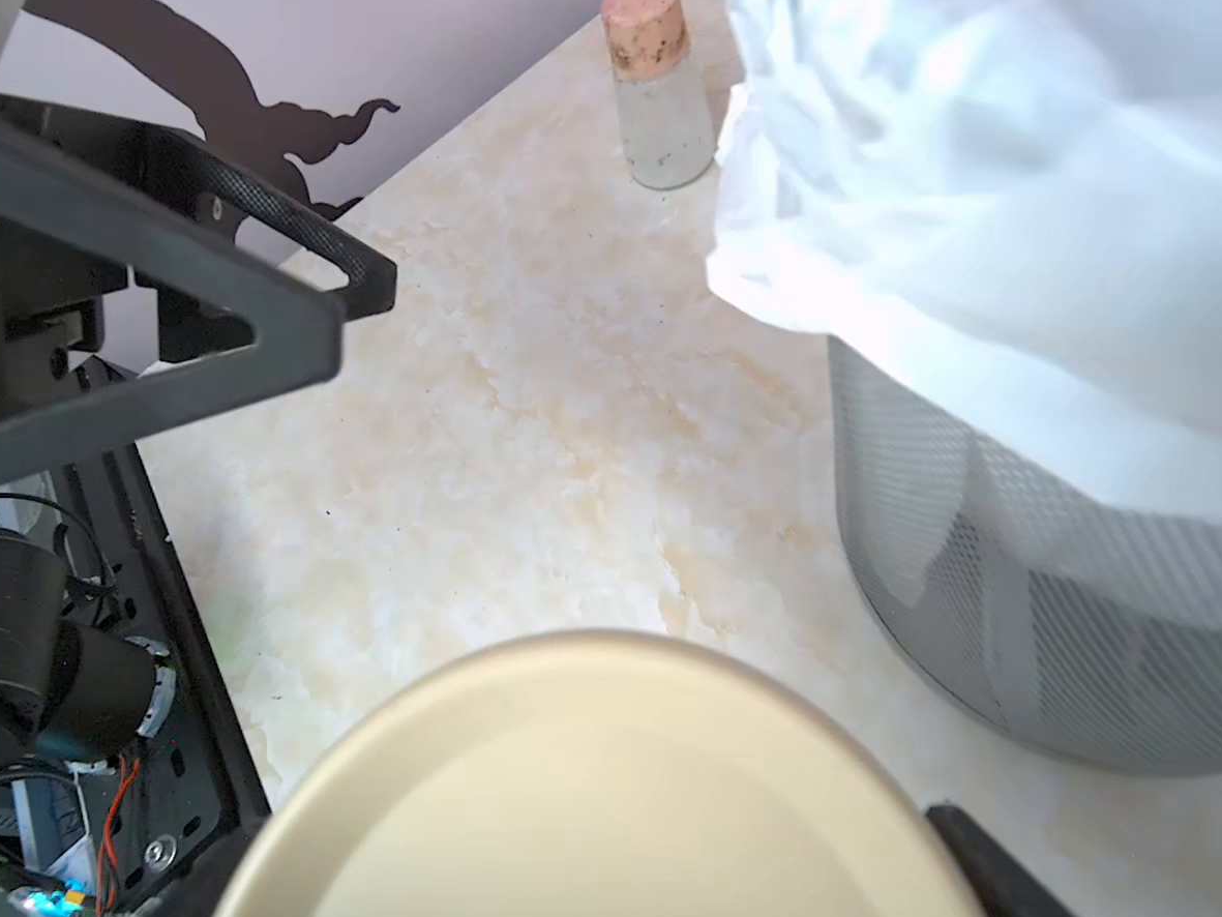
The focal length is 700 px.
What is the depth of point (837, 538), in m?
0.35
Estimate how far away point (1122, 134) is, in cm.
6.9
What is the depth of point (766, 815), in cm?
7.4
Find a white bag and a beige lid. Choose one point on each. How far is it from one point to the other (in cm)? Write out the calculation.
White bag: at (1172, 145), depth ≈ 6.6 cm
Beige lid: at (593, 883), depth ≈ 7.3 cm
Gap across the image ≈ 8.9 cm
Depth gap = 7.3 − 6.6 = 0.7 cm
Straight-line distance = √(gap across the image² + depth gap²) = √(8.9² + 0.7²) = 8.9 cm
